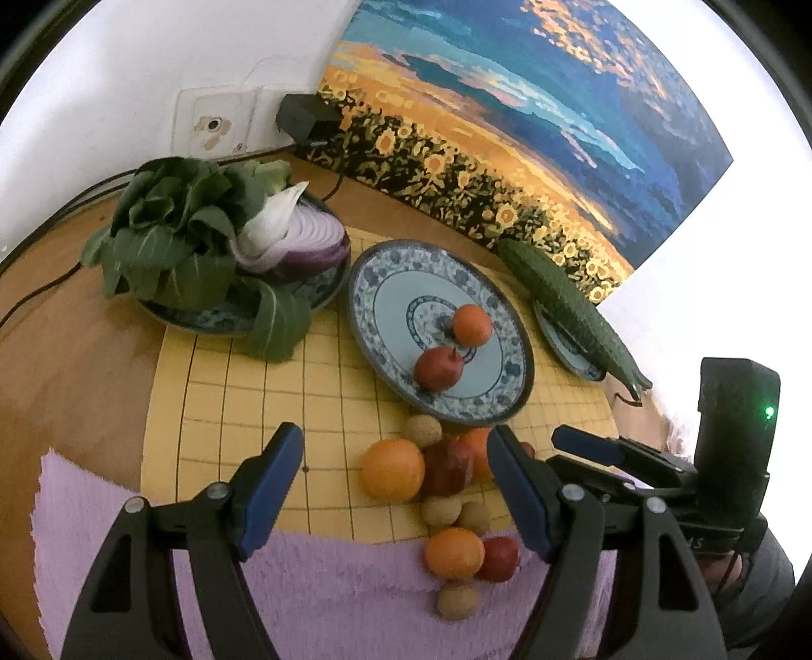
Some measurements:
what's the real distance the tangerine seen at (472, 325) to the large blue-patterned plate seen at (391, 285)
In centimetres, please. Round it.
7 cm
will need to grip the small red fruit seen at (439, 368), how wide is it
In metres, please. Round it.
0.03 m
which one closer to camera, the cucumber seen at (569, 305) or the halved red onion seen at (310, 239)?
the halved red onion
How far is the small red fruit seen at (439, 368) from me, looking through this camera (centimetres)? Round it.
19 cm
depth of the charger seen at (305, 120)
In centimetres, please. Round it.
24 cm
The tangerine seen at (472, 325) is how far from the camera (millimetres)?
233 mm
